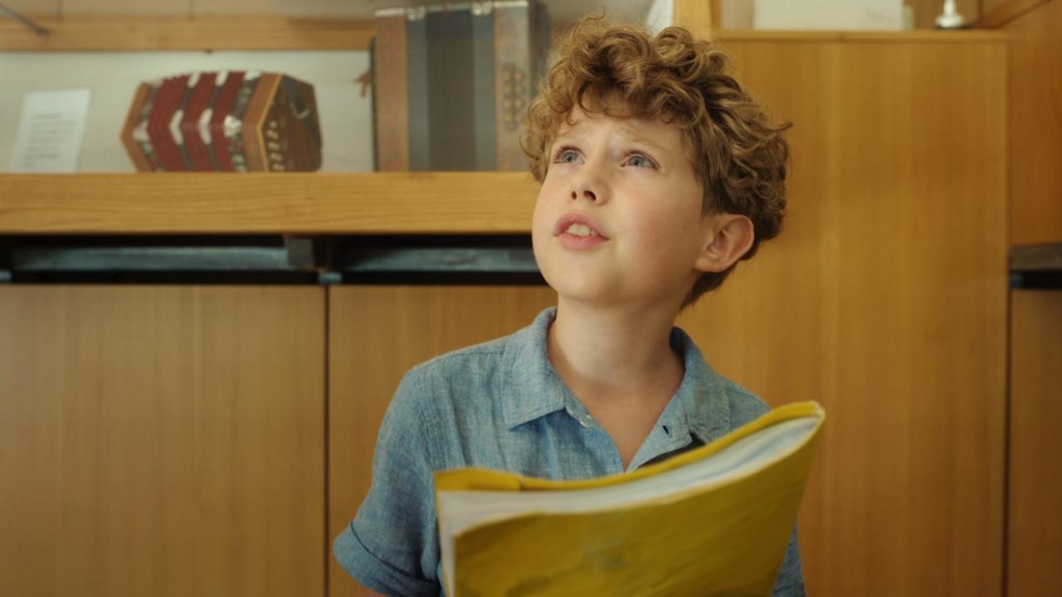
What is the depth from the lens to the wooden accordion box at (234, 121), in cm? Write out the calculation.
Opposite edges: (120, 131), (321, 131)
Physical size across the view ≈ 30.7 cm
Size in the image = 321 - 120 = 201 px
Focal length ≈ 870 px
Depth = focal length * physical size / size in the image = 870 * 30.7 / 201 = 132.9 cm
